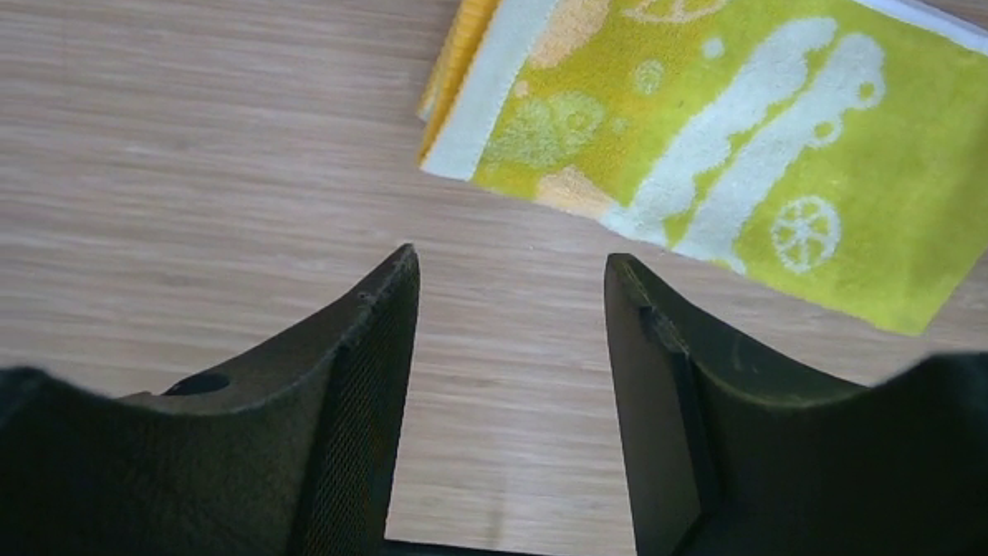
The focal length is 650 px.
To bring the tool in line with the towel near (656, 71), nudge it right.
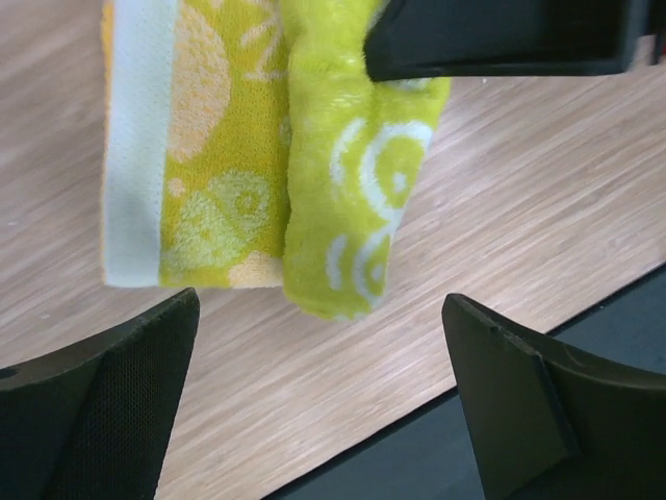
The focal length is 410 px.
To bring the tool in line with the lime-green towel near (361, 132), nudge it right.
